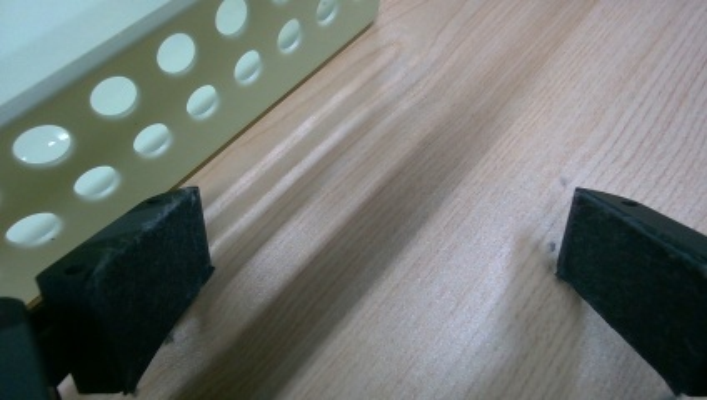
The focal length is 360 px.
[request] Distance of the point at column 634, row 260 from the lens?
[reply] About 0.066 meters.
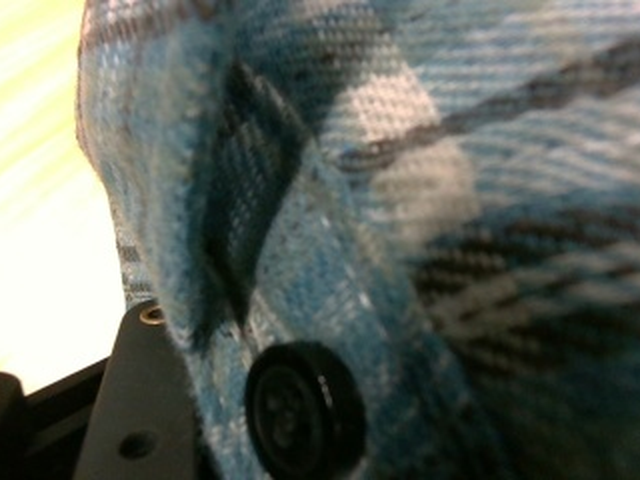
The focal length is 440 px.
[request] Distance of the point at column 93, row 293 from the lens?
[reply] About 0.209 meters.
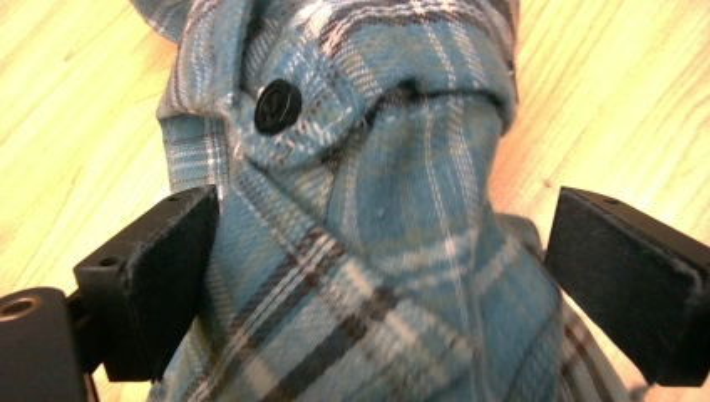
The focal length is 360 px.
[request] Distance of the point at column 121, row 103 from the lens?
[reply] About 0.201 meters.
